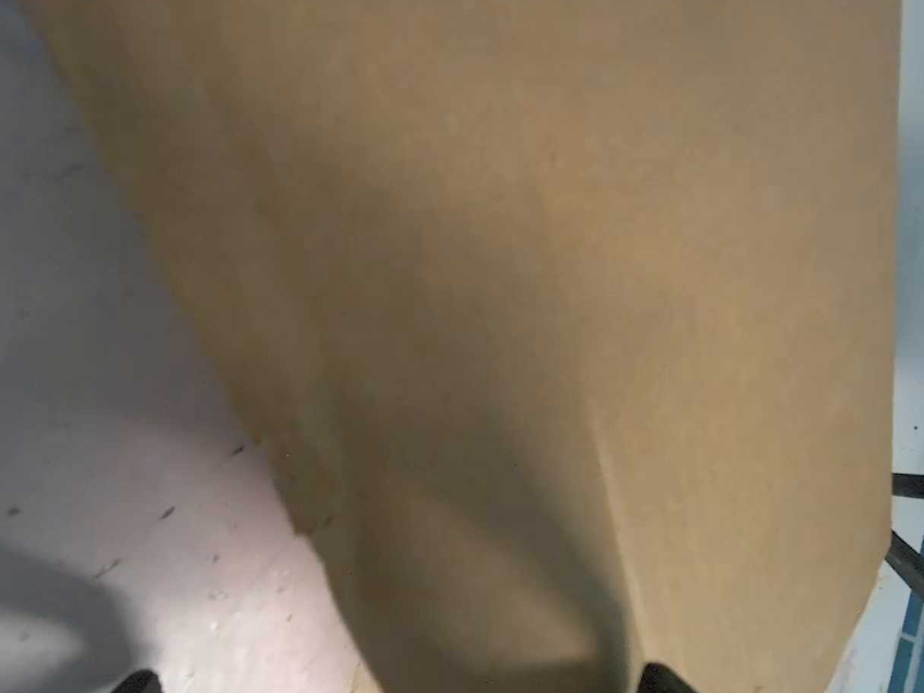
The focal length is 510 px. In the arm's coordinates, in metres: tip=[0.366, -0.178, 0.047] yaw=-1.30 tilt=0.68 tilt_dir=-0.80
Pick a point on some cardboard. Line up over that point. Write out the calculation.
Cardboard: at (624, 326)
Spot straight below the gripper: (302, 601)
Gap right in the picture ≈ 0.039 m
Gap up in the picture ≈ 0.062 m
Picture right, in the arm's axes = (cos(yaw), sin(yaw)) = (cos(-1.30), sin(-1.30)) = (0.267, -0.964)
Picture up, in the arm's axes = (-sin(yaw), cos(yaw)) = (0.964, 0.267)
Move = gap right × picture right + gap up × picture up = 0.039 × (0.267, -0.964) + 0.062 × (0.964, 0.267) = (0.070, -0.021) m
New position = tip + move = (0.366, -0.178) + (0.070, -0.021) = (0.436, -0.199) m
Length of the move = √(0.070² + (-0.021)²) = 0.073 m
Lined up before moving (within 0.02 m)? 0.073 ≥ 0.02, so no
